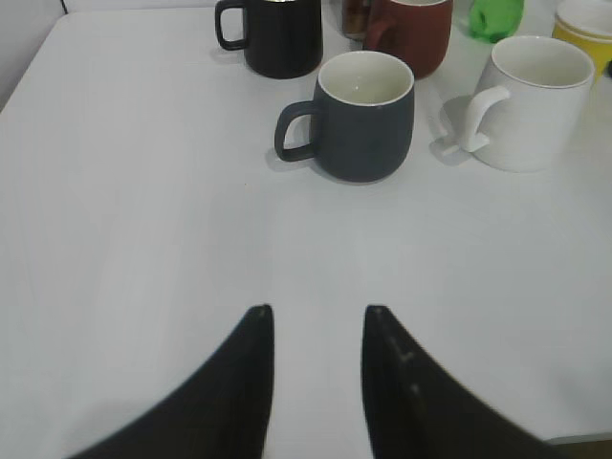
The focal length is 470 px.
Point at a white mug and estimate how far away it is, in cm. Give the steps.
Pixel: (526, 105)
Edges: (499, 168), (554, 40)
Size in pixels = sqrt((554 - 499)^2 + (168 - 40)^2) = 139 px
Actual size ≈ 11.9 cm
Distance = focal length * actual size / size in pixels = 470 * 11.9 / 139 = 40.2 cm
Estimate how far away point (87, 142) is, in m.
0.447
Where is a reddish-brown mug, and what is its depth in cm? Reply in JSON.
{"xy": [406, 29], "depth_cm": 47.2}
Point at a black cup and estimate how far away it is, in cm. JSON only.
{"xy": [361, 107], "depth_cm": 35.0}
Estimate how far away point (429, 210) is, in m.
0.383
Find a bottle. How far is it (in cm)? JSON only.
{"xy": [493, 18], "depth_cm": 55.5}
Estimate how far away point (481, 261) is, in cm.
34.8
